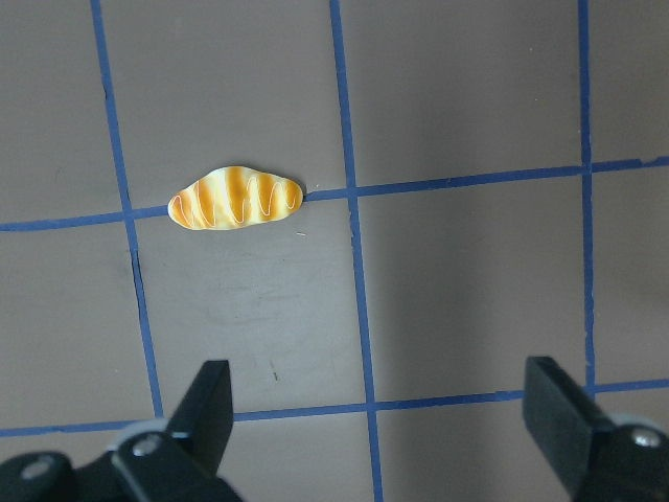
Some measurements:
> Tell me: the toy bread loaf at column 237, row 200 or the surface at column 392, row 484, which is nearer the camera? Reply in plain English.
It's the toy bread loaf at column 237, row 200.
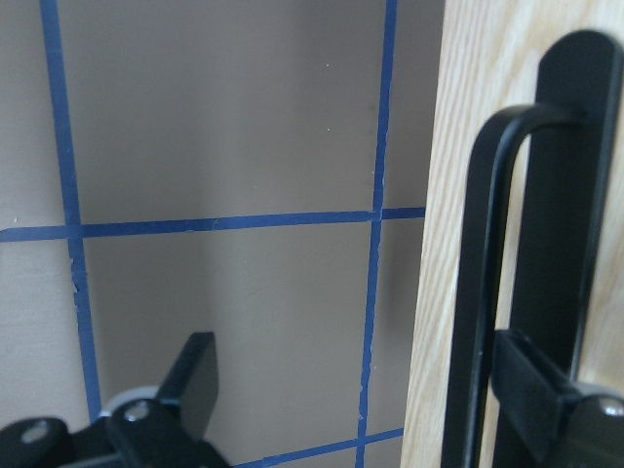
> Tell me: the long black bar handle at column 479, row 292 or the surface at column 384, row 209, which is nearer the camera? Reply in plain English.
It's the long black bar handle at column 479, row 292.
